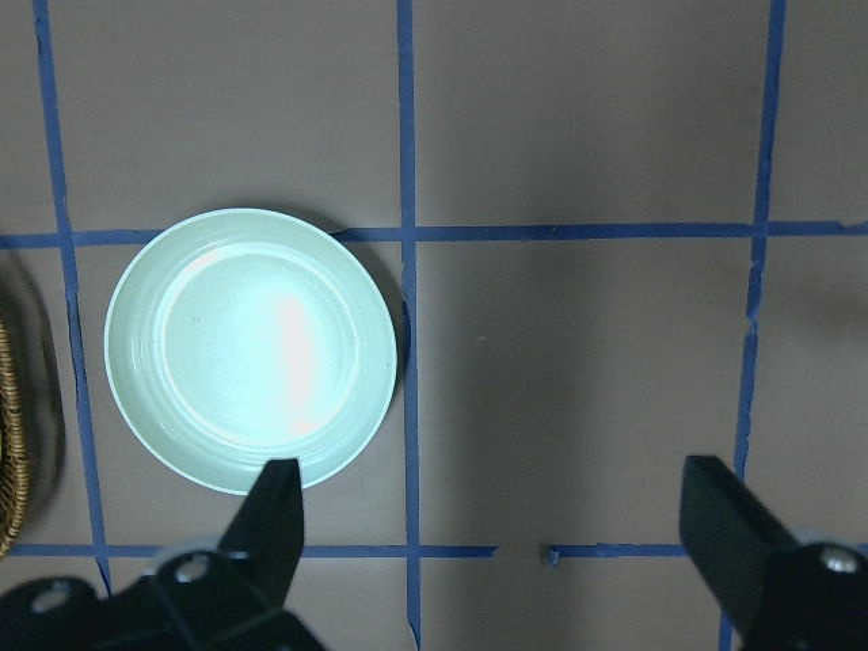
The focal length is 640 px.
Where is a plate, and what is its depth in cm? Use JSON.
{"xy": [251, 353], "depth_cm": 44.4}
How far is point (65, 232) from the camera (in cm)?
43.6
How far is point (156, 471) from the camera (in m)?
0.468
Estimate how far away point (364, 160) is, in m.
0.423
